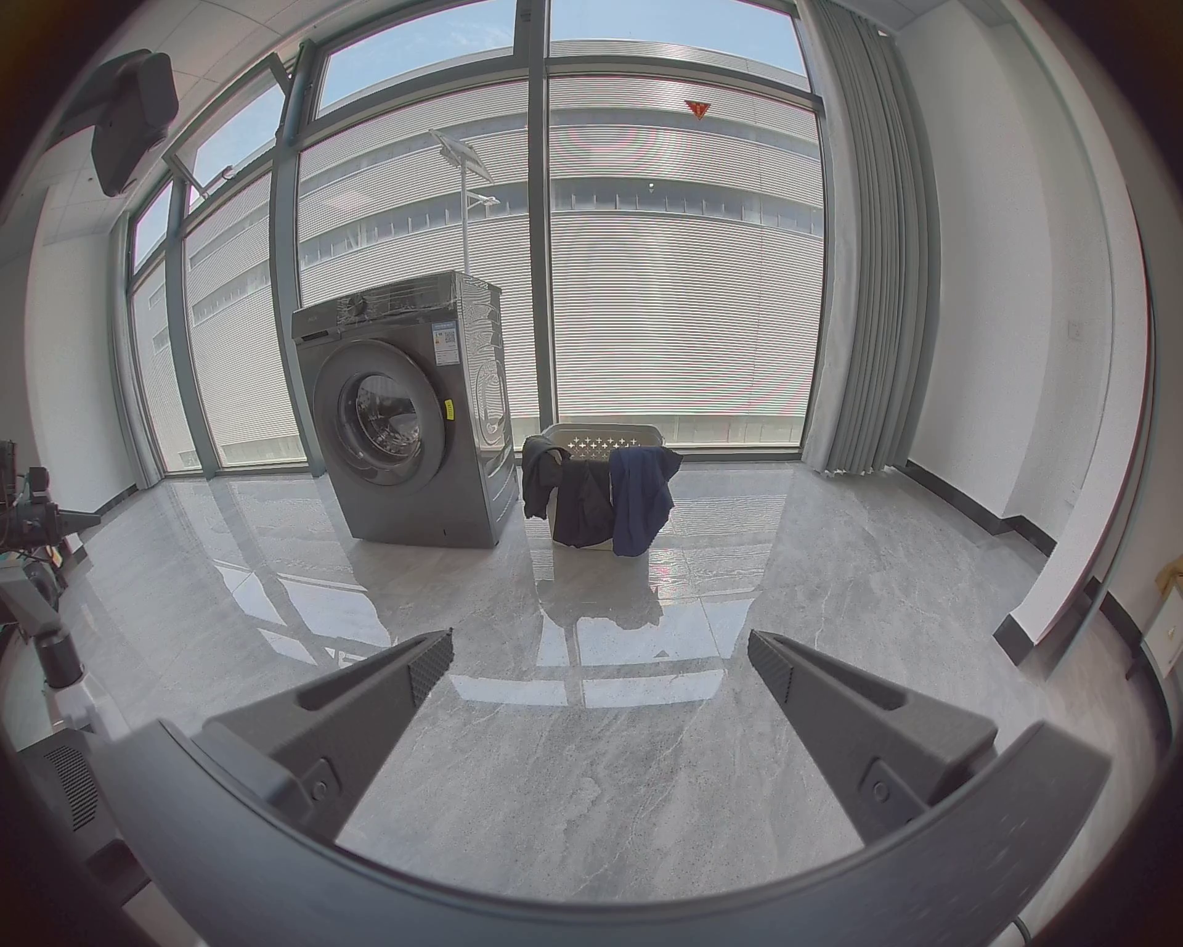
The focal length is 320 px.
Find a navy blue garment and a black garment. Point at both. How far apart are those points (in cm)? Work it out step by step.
Navy blue garment: at (642, 501), depth: about 85.3 cm
Black garment: at (585, 518), depth: about 92.0 cm
Difference in the image plane: about 16.4 cm
Depth difference = 92.0 - 85.3 = 6.7 cm
Total distance = sqrt(difference in the image plane^2 + depth difference^2) = sqrt(16.4^2 + 6.7^2) = 17.7 cm
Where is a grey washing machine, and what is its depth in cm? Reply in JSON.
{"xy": [400, 363], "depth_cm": 73.4}
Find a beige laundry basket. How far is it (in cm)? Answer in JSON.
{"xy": [589, 442], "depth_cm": 113.1}
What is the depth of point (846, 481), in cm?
142.6
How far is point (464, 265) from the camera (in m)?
1.28
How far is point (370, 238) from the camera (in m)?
1.21
